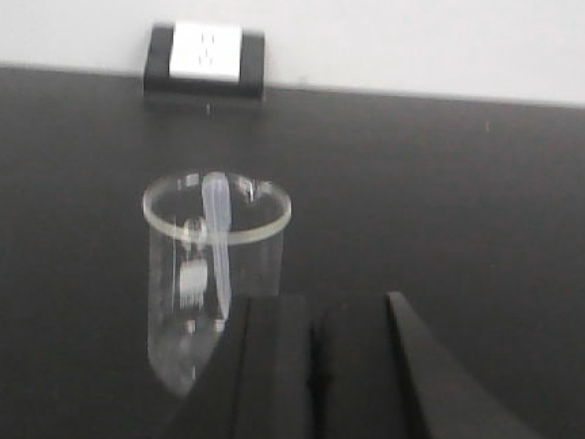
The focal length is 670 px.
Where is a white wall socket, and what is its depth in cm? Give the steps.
Pixel: (206, 50)
Edges: (172, 48), (240, 54)
Size in pixels = sqrt((240 - 172)^2 + (54 - 48)^2) = 68 px
Real size: about 8.6 cm
Depth = focal length * real size / size in pixels = 670 * 8.6 / 68 = 84.7 cm
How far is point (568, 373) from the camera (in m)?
0.396
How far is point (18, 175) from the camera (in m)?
0.580
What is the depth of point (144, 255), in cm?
47.3
